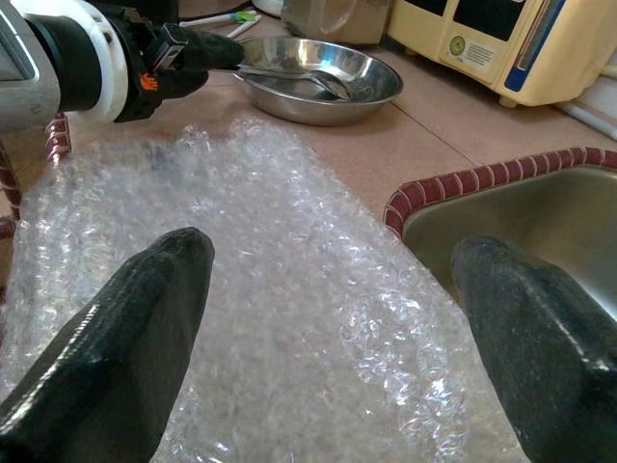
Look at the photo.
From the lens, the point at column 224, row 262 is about 16.1 cm away.
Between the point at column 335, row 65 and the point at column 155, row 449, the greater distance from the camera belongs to the point at column 335, row 65.
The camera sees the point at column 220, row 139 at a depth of 22.4 cm.
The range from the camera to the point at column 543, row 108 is 43.2 cm.
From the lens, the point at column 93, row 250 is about 16.1 cm away.
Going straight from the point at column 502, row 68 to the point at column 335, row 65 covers 16.6 cm.
